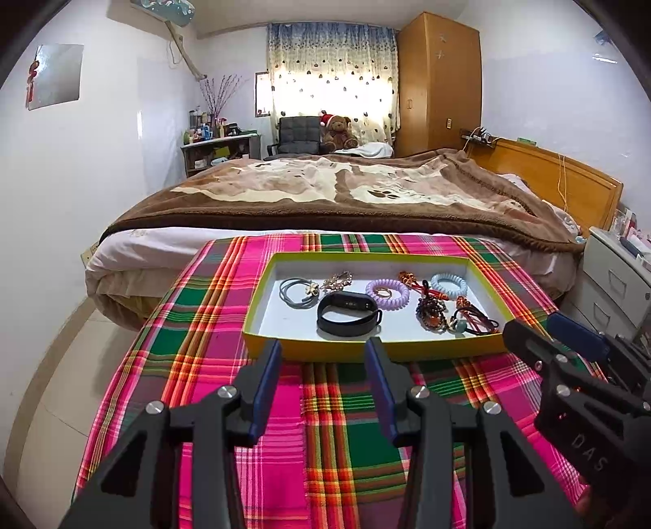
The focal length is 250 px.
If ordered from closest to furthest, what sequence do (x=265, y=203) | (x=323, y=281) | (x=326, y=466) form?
(x=326, y=466)
(x=323, y=281)
(x=265, y=203)

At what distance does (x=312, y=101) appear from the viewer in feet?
6.983

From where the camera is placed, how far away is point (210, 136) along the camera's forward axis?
204.4 cm

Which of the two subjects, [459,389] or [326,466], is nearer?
[326,466]

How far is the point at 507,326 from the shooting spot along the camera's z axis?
0.373 ft

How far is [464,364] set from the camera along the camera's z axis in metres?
0.208

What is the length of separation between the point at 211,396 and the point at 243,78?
2.967 metres

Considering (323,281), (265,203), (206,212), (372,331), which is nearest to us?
(372,331)

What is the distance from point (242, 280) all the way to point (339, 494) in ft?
0.903

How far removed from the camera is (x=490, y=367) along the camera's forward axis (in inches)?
7.85

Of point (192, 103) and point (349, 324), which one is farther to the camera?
point (192, 103)

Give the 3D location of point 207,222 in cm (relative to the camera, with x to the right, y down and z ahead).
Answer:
(-28.7, -14.3, 57.1)

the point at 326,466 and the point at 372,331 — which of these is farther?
the point at 372,331

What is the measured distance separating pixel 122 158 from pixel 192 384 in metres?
1.797

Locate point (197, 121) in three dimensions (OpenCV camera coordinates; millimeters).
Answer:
(-1293, -1647, 1990)

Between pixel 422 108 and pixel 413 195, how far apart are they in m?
1.376

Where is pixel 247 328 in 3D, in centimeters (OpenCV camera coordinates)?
(-6.7, 4.4, 21.6)

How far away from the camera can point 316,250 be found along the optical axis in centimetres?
39.2

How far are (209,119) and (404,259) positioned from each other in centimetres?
276.9

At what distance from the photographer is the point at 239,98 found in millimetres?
2048

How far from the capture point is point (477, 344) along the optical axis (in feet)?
0.660

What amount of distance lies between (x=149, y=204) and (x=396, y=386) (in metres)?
0.852

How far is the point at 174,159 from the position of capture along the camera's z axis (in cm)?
181.8
